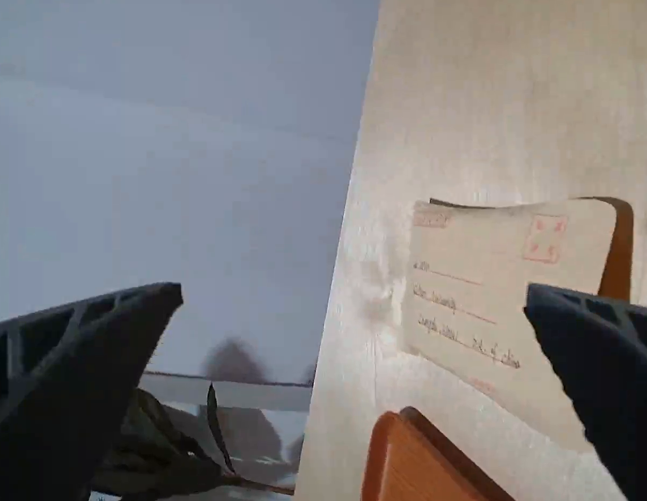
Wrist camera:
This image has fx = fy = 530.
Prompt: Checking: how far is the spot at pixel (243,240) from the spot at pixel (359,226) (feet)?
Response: Estimated: 3.9 feet.

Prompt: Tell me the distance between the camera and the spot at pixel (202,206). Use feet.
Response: 5.2 feet.

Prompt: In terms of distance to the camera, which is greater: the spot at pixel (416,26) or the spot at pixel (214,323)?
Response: Looks like the spot at pixel (214,323).

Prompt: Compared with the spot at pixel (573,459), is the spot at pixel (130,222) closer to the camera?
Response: no

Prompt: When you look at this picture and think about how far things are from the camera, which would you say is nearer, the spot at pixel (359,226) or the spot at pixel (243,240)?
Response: The spot at pixel (359,226) sits closer.

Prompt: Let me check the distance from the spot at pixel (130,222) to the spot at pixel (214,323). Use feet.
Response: ~1.3 feet

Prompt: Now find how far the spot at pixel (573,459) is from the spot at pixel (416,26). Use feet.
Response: I'd say 1.1 feet.

